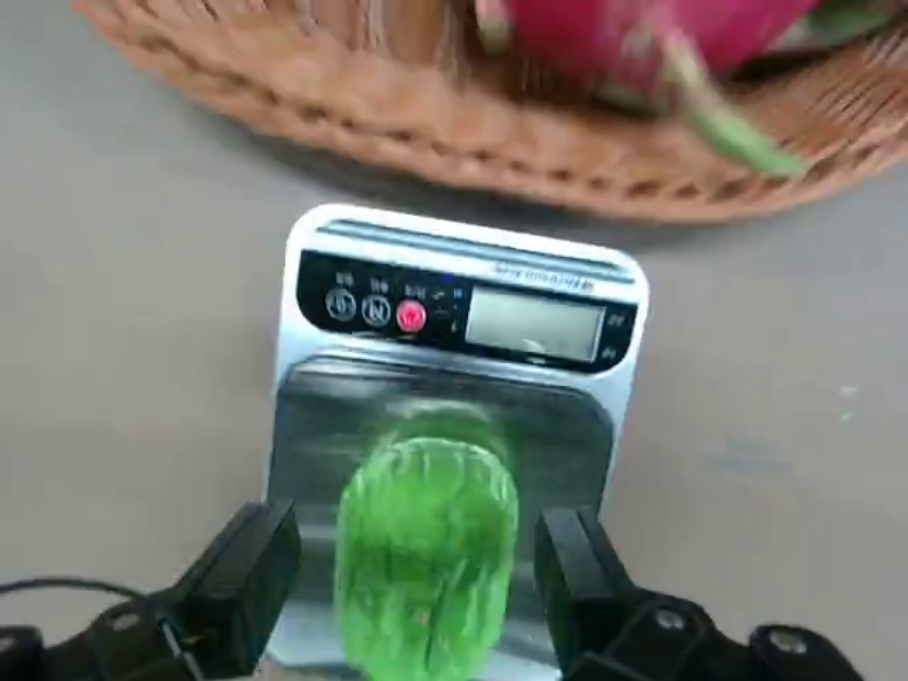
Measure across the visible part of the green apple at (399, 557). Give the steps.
True size ≈ 5.4 cm
Edge pixels: (336, 554), (511, 565)
Size in the image = √((511 − 336)² + (565 − 554)²) = 175 px
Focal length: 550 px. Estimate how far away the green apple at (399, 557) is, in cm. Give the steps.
Distance = focal length × true size ÷ size in the image = 550 × 5.4 ÷ 175 = 17.0 cm
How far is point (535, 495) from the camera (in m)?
0.23
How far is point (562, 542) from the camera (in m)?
0.12
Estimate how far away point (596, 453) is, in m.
0.23
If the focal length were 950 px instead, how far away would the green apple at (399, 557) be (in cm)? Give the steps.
Distance = focal length × true size ÷ size in the image = 950 × 5.4 ÷ 175 = 29.3 cm
